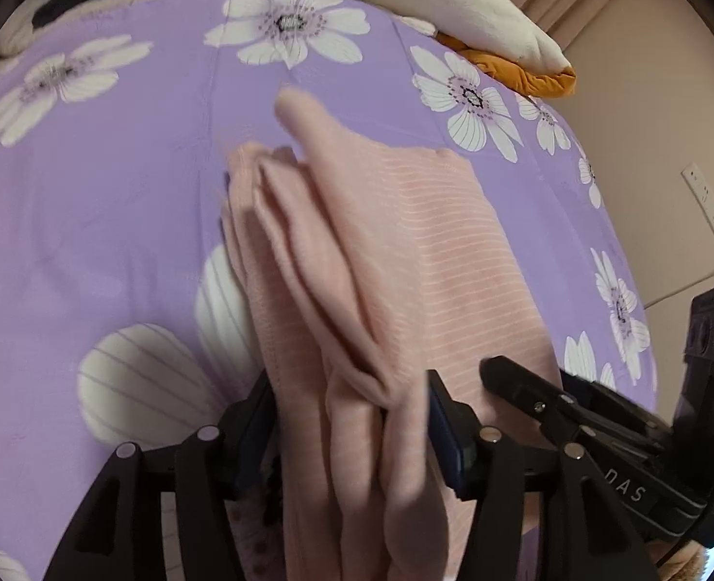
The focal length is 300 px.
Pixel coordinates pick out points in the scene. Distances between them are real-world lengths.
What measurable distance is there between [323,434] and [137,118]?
0.254 metres

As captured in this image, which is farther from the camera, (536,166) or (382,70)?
(536,166)

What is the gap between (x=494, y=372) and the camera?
0.443 feet

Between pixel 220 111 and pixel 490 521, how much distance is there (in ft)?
0.926

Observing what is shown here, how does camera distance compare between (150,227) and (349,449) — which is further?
(150,227)

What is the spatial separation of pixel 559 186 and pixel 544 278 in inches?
12.78

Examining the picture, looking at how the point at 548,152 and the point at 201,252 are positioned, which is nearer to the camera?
the point at 201,252

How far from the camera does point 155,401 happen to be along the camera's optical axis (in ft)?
0.319

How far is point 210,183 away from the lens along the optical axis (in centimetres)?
15.6

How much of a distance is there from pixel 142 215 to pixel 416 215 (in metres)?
0.155

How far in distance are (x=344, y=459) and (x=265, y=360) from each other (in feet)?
0.150

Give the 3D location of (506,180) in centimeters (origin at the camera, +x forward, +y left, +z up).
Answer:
(32.8, -19.1, 14.1)

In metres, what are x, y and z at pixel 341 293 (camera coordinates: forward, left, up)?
(0.087, 0.005, -0.001)

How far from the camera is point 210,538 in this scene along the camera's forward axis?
37mm

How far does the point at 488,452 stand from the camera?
0.066 m

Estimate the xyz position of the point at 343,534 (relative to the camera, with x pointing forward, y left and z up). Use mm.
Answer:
(75, 4, -81)

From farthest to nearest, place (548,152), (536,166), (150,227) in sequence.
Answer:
(548,152), (536,166), (150,227)

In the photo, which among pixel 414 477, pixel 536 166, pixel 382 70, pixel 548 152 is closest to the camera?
pixel 414 477

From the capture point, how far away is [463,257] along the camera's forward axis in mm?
158

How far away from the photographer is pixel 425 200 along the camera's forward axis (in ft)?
0.550

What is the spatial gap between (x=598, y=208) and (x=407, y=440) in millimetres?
865

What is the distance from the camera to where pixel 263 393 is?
9.5 centimetres

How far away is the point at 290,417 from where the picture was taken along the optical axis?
0.315 feet
